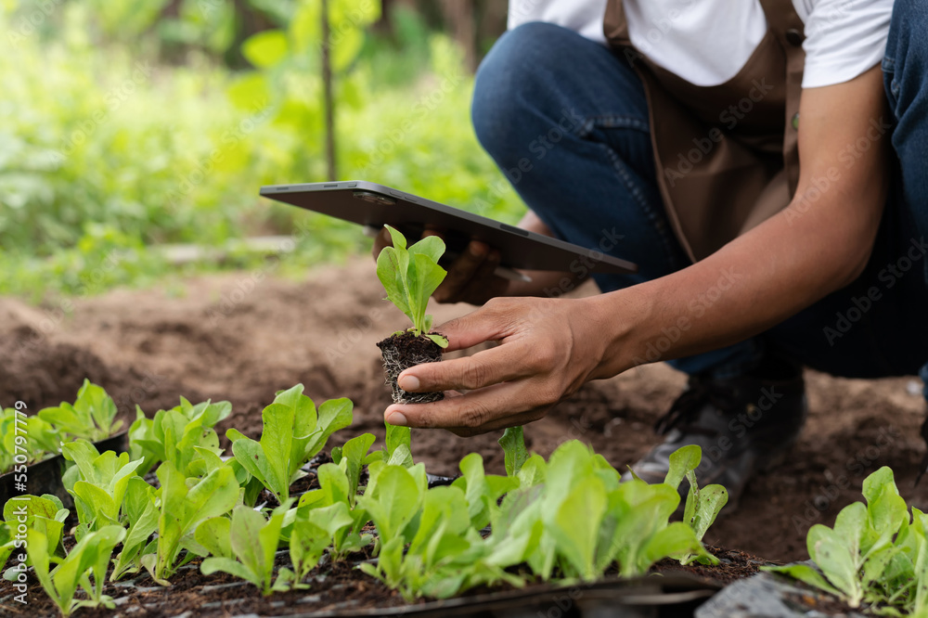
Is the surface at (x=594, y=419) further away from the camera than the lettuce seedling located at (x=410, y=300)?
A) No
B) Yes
B
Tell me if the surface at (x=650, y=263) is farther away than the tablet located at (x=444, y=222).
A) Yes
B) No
A
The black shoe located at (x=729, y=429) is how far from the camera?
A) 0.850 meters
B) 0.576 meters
A
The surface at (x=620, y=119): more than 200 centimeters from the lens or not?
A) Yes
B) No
B
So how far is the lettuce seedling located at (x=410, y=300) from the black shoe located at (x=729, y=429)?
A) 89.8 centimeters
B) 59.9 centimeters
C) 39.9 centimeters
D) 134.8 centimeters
C
